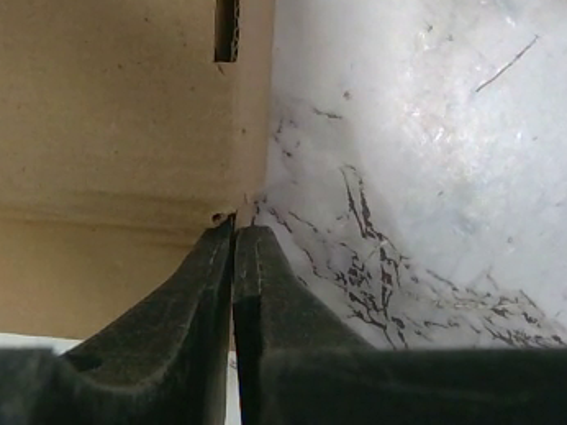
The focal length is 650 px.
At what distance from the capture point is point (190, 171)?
0.420ft

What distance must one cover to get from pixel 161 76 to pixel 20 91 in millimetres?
29

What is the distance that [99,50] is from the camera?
12.4cm

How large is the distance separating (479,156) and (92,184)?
104 mm

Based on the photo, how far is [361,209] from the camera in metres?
0.181

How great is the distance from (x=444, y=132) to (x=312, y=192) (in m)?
0.040

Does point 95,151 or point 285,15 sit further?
point 285,15

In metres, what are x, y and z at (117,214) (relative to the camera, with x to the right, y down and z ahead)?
(-0.034, 0.000, 0.133)

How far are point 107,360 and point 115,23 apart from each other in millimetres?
73

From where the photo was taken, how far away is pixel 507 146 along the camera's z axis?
17.5 cm

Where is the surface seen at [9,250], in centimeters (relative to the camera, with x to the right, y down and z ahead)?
(-7.8, 1.0, 18.1)

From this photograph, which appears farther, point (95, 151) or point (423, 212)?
point (423, 212)

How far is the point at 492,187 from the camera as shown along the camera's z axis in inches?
6.99

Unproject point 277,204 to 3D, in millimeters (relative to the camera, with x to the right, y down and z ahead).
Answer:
(-2, -3, 183)

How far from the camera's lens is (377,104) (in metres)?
0.176

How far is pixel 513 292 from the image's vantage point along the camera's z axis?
0.183 m

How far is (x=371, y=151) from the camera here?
0.585ft

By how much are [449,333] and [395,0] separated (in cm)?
9.3

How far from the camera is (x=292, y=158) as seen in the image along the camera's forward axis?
0.590 ft

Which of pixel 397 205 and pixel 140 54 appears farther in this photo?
pixel 397 205

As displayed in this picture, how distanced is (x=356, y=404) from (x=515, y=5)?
0.160 metres
